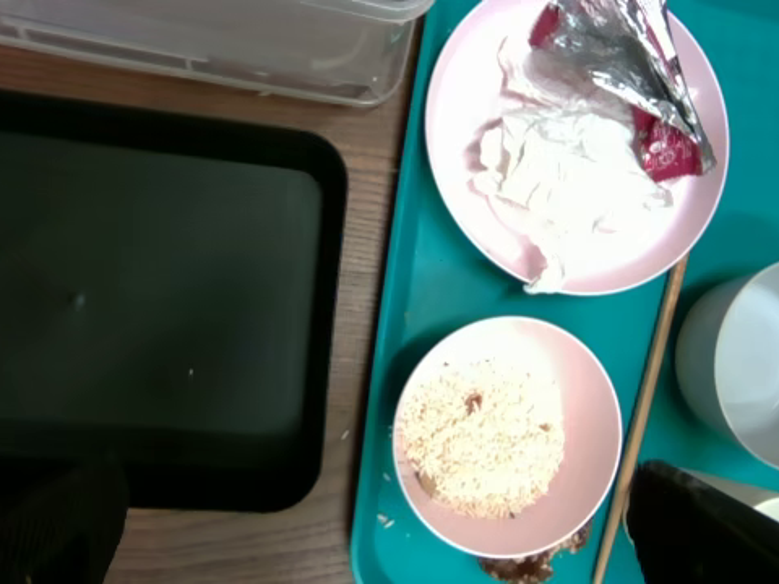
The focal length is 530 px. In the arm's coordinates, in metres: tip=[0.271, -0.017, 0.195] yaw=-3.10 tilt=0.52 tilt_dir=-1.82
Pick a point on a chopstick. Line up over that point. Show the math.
Chopstick: at (667, 305)
Spot straight below the gripper: (319, 371)
Offset right in the picture ~ 0.213 m
Offset up in the picture ~ 0.038 m
Picture right, in the arm's axes = (cos(yaw), sin(yaw)) = (cos(-3.10), sin(-3.10)) = (-0.999, -0.042)
Picture up, in the arm's axes = (-sin(yaw), cos(yaw)) = (0.042, -0.999)
Move = offset right * picture right + offset up * picture up = 0.213 * (-0.999, -0.042) + 0.038 * (0.042, -0.999) = (-0.211, -0.047) m
Target = tip + move = (0.271, -0.017) + (-0.211, -0.047) = (0.060, -0.064) m
Distance to move = sqrt((-0.211)**2 + (-0.047)**2) = 0.216 m
Lined up before the move (within 0.02 m)? 0.216 >= 0.02, so no
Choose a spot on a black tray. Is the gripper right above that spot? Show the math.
Black tray: at (103, 242)
Spot straight below the gripper: (319, 371)
Offset right in the picture ~ -0.114 m
Offset up in the picture ~ 0.067 m
Picture right, in the arm's axes = (cos(yaw), sin(yaw)) = (cos(-3.10), sin(-3.10)) = (-0.999, -0.042)
Picture up, in the arm's axes = (-sin(yaw), cos(yaw)) = (0.042, -0.999)
Move = offset right * picture right + offset up * picture up = -0.114 * (-0.999, -0.042) + 0.067 * (0.042, -0.999) = (0.117, -0.062) m
Target = tip + move = (0.271, -0.017) + (0.117, -0.062) = (0.388, -0.079) m
Distance to move = sqrt(0.117**2 + (-0.062)**2) = 0.132 m
Lined up (within 0.02 m)? 0.132 >= 0.02, so no
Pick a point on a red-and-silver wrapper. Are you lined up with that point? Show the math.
Red-and-silver wrapper: at (607, 34)
Spot straight below the gripper: (319, 371)
Offset right in the picture ~ 0.148 m
Offset up in the picture ~ 0.181 m
Picture right, in the arm's axes = (cos(yaw), sin(yaw)) = (cos(-3.10), sin(-3.10)) = (-0.999, -0.042)
Picture up, in the arm's axes = (-sin(yaw), cos(yaw)) = (0.042, -0.999)
Move = offset right * picture right + offset up * picture up = 0.148 * (-0.999, -0.042) + 0.181 * (0.042, -0.999) = (-0.140, -0.187) m
Target = tip + move = (0.271, -0.017) + (-0.140, -0.187) = (0.131, -0.204) m
Distance to move = sqrt((-0.140)**2 + (-0.187)**2) = 0.234 m
Lined up (within 0.02 m)? 0.234 >= 0.02, so no
